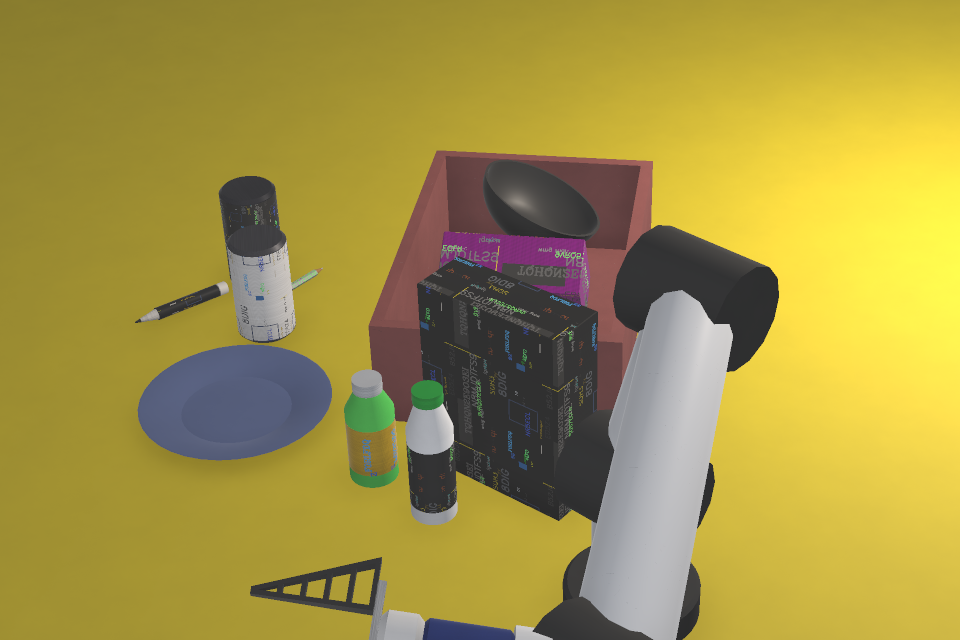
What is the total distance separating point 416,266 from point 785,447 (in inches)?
17.98

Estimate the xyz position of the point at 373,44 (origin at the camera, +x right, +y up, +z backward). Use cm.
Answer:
(-16.2, 42.0, -258.3)

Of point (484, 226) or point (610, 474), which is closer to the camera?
point (610, 474)

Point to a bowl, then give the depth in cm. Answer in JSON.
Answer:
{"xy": [536, 202], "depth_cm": 197.8}

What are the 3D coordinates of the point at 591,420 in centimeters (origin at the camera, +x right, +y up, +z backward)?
(9.6, -8.7, -146.2)

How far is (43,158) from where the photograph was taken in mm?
2309

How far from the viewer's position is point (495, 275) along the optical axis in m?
1.627

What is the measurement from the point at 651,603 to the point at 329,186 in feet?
3.815

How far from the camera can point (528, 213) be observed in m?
1.970

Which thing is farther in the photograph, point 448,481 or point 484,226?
point 484,226

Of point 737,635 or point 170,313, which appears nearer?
point 737,635

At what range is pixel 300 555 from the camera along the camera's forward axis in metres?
1.620

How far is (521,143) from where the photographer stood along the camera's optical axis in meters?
2.301

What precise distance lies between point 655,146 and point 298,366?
2.203 ft

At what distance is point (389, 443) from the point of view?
5.514ft

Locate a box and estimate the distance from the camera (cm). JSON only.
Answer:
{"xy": [508, 375], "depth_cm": 159.6}

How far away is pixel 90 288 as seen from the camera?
2.030 meters

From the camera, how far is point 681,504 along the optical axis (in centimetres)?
123.0

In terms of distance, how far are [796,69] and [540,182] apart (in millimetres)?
654
